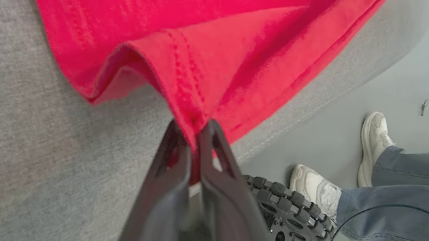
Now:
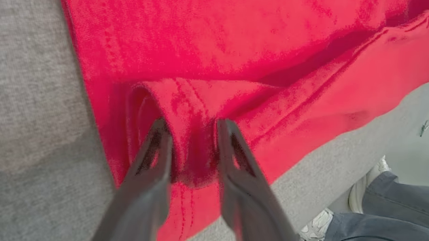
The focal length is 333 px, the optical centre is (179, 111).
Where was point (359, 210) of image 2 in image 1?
[368, 184]
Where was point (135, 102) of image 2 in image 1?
moved
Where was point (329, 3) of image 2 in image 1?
out of view
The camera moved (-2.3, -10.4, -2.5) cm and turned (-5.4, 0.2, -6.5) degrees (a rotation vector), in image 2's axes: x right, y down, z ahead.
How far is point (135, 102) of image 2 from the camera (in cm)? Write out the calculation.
Same point in image 1: it moved, so can't triangulate
Depth by eye ≈ 11.3 cm
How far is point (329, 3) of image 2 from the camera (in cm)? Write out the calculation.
Same point in image 1: out of view, so can't triangulate
Depth by eye ≈ 18.6 cm
